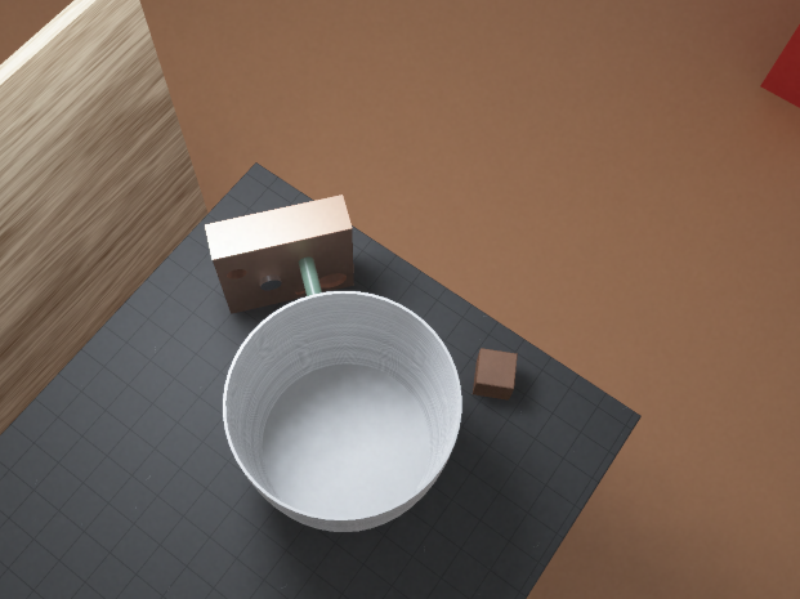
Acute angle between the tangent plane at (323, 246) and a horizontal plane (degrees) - 90°
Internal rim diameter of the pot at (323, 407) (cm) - 24.2 cm
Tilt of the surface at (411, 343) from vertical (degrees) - 5°
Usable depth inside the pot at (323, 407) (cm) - 17.1 cm
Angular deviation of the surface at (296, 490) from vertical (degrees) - 90°
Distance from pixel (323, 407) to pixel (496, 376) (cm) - 21.4 cm
